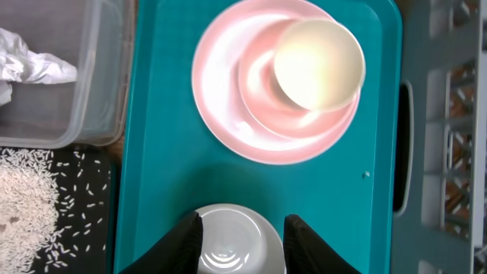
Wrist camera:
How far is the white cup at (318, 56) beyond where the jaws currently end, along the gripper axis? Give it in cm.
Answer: The forward offset of the white cup at (318, 56) from the gripper's fingertips along the gripper's pointing direction is 13 cm.
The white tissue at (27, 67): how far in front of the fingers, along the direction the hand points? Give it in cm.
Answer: The approach-axis offset between the TCP and the white tissue at (27, 67) is 18 cm.
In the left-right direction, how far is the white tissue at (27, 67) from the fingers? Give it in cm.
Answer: To line the gripper up with the white tissue at (27, 67), it needs to move 21 cm to the left.
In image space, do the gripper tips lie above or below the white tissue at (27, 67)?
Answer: In the camera image, the gripper tips are below the white tissue at (27, 67).
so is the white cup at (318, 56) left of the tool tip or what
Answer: No
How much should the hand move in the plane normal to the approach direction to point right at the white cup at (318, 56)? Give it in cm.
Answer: The sideways and vertical offset from the gripper's axis to the white cup at (318, 56) is 6 cm to the right and 4 cm up.
